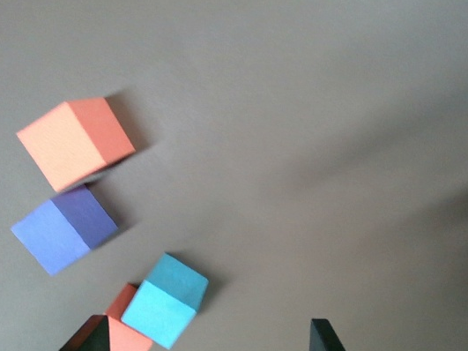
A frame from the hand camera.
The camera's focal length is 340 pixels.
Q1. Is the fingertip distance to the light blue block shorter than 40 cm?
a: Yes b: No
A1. a

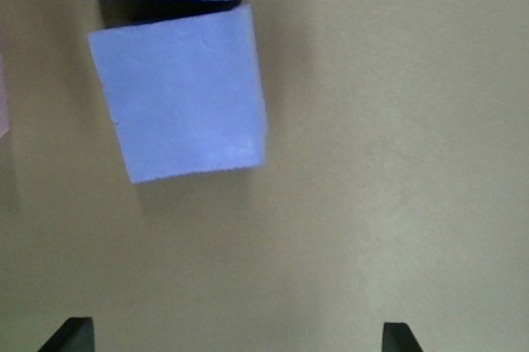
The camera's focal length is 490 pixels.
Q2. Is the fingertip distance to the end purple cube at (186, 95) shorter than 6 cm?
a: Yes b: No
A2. b

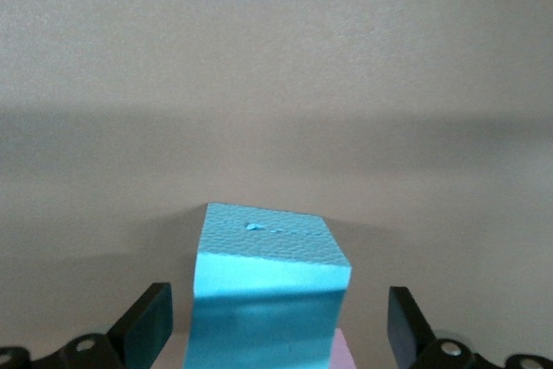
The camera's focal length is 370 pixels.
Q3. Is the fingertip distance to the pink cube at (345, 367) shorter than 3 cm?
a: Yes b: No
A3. b

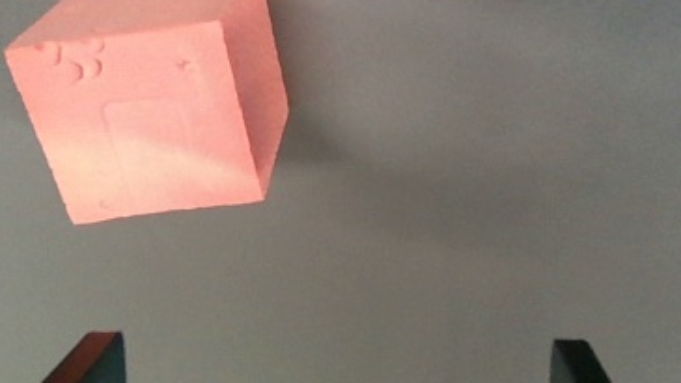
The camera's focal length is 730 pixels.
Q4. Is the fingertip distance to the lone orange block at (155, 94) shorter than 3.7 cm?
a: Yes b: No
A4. b

